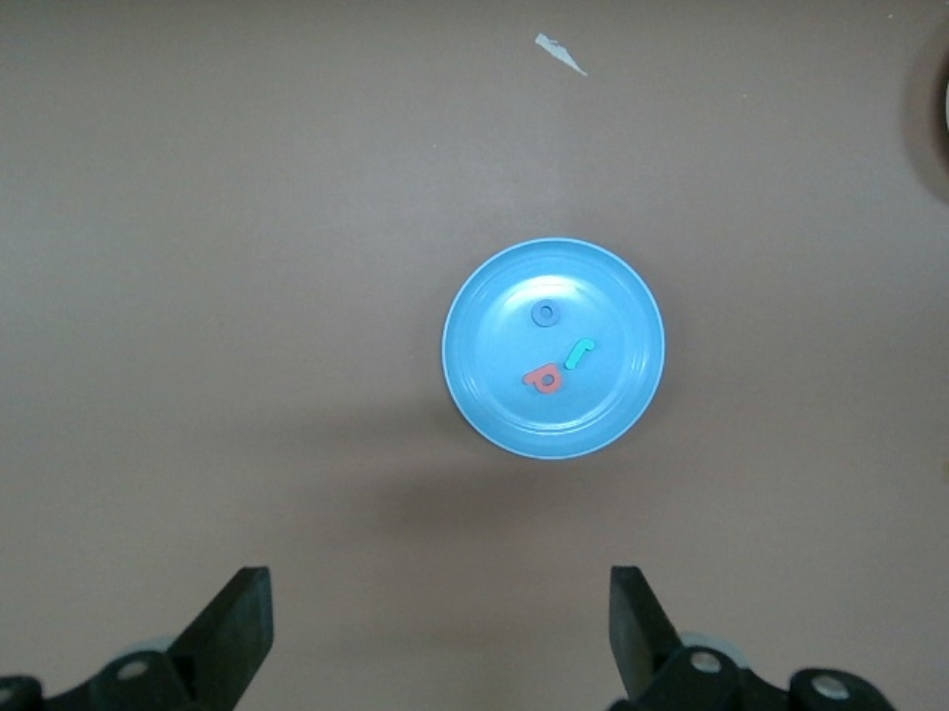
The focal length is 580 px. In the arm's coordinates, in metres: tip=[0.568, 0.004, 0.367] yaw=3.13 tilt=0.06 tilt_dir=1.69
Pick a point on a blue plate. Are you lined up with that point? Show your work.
Blue plate: at (555, 339)
Spot straight below the gripper: (464, 372)
Offset right in the picture ≈ 0.084 m
Offset up in the picture ≈ 0.026 m
Picture right, in the arm's axes = (cos(yaw), sin(yaw)) = (cos(3.13), sin(3.13)) = (-1.000, 0.012)
Picture up, in the arm's axes = (-sin(yaw), cos(yaw)) = (-0.012, -1.000)
Move = offset right × picture right + offset up × picture up = 0.084 × (-1.000, 0.012) + 0.026 × (-0.012, -1.000) = (-0.084, -0.025) m
Target = tip + move = (0.568, 0.004) + (-0.084, -0.025) = (0.484, -0.021) m
Distance to move = √((-0.084)² + (-0.025)²) = 0.088 m
Lined up (within 0.02 m)? 0.088 ≥ 0.02, so no
